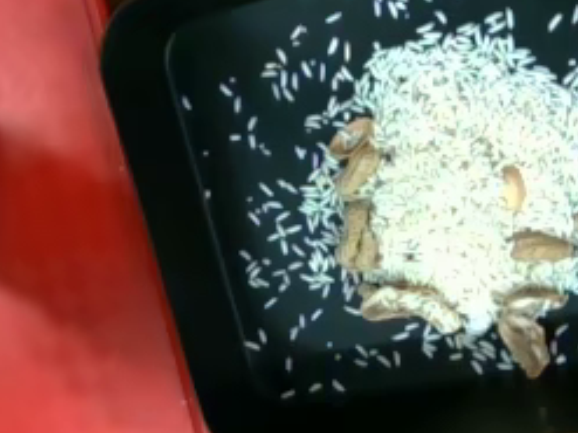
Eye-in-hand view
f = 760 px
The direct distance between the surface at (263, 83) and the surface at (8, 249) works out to 14.5cm.
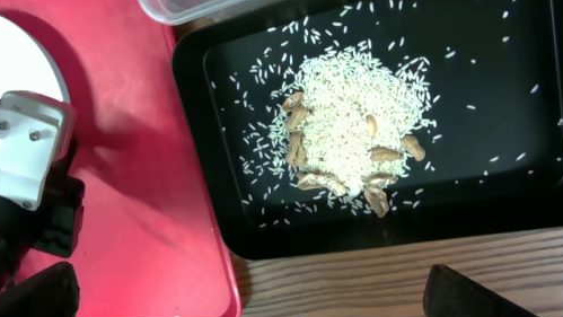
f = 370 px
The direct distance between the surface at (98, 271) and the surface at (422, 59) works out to 37.6cm.
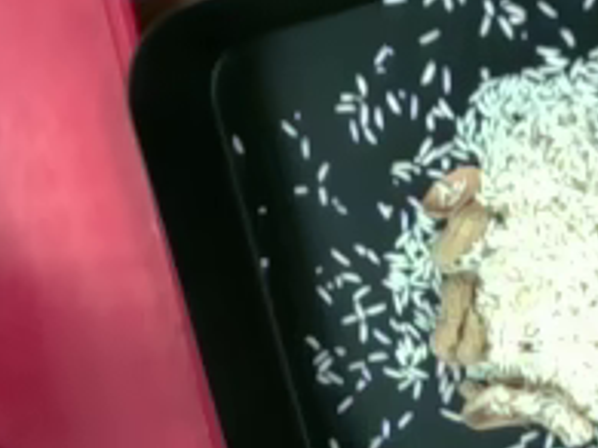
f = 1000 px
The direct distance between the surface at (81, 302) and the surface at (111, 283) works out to 1.4cm.
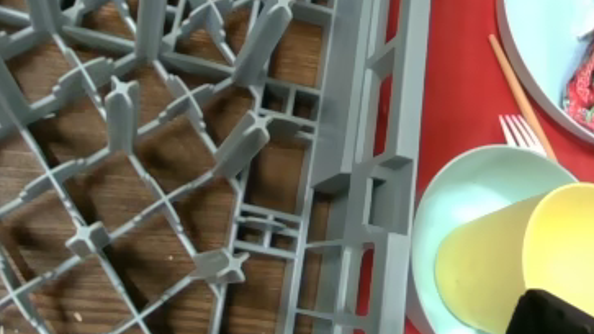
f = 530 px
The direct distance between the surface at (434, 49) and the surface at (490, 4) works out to 6.0cm.
